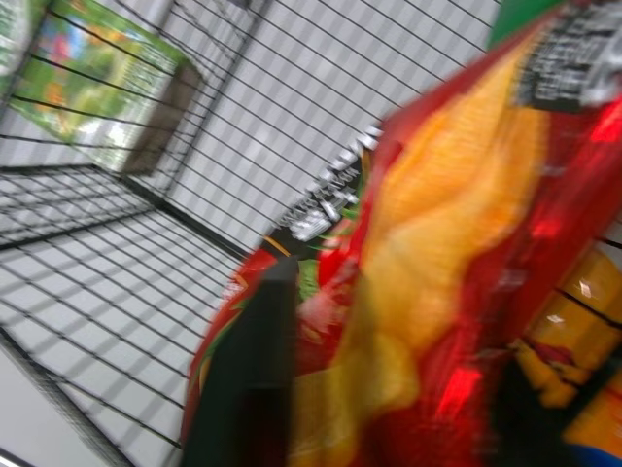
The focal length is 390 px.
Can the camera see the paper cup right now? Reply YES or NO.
NO
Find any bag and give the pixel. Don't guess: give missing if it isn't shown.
x=458, y=243
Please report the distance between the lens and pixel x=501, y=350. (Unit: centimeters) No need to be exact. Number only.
7
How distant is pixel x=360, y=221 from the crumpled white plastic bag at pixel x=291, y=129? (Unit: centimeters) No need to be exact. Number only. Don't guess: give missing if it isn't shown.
missing
